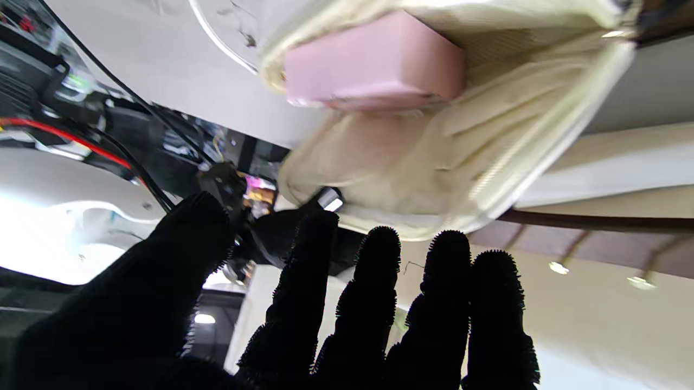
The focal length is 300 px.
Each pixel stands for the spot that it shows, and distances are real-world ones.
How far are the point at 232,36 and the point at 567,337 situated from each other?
0.569 metres

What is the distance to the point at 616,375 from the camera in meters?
0.307

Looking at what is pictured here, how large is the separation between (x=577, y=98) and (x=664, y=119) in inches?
12.91

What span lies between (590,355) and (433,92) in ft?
1.177

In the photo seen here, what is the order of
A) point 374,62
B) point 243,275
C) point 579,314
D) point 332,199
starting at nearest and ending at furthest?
point 374,62, point 332,199, point 243,275, point 579,314

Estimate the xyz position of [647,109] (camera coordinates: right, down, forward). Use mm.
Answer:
(336, -107, 317)

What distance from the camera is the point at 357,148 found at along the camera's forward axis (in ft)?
0.747

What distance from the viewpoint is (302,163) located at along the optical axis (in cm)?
25.4

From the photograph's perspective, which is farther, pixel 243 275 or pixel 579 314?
pixel 579 314

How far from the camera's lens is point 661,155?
339 mm

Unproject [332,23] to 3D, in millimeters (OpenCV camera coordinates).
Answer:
(-5, -119, 192)

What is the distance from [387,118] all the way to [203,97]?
0.650 m

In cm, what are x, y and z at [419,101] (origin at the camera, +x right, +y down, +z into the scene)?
(5.4, -7.1, 20.0)

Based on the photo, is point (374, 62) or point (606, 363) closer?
point (374, 62)

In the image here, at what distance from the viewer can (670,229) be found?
178mm

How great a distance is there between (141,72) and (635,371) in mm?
940

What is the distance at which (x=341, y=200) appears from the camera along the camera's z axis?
223 millimetres

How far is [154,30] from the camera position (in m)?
0.437

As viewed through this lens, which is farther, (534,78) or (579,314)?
(579,314)

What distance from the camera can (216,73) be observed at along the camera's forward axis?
0.542 m

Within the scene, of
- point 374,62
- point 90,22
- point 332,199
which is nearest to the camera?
point 374,62

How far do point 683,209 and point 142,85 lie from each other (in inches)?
40.31

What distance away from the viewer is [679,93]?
0.281 metres
